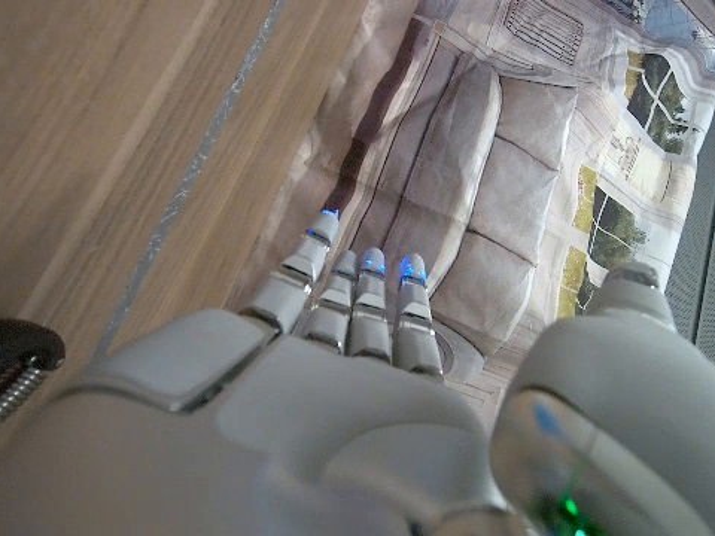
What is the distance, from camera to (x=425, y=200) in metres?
0.559

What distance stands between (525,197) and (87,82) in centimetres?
59.1

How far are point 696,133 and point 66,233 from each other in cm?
116.1

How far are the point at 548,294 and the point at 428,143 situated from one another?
329 mm

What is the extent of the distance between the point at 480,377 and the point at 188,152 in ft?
1.789

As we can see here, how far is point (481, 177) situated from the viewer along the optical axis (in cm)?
56.8

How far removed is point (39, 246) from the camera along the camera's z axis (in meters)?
0.208

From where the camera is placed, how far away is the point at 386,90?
0.618 meters

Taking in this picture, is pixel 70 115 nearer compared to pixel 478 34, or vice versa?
pixel 70 115

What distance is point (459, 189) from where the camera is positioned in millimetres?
556

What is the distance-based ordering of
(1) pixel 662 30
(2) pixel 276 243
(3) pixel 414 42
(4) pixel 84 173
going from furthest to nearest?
(1) pixel 662 30 > (3) pixel 414 42 > (2) pixel 276 243 > (4) pixel 84 173

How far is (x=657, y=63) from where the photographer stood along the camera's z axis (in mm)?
705

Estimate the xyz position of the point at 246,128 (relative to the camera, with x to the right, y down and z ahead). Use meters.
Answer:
(-0.117, -0.139, 0.387)

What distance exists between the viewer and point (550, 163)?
59.3cm

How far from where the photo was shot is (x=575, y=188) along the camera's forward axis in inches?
23.84

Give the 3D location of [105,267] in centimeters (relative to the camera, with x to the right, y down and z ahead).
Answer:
(-17.5, 0.0, 26.4)

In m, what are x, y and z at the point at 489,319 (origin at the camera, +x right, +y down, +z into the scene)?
(0.227, 0.082, 0.536)

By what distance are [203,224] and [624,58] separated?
936mm

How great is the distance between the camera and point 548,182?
0.589 meters

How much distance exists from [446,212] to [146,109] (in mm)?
421

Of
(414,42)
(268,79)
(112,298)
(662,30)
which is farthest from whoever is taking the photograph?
(662,30)

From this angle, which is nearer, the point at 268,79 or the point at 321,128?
the point at 268,79

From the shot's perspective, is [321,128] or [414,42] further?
[414,42]
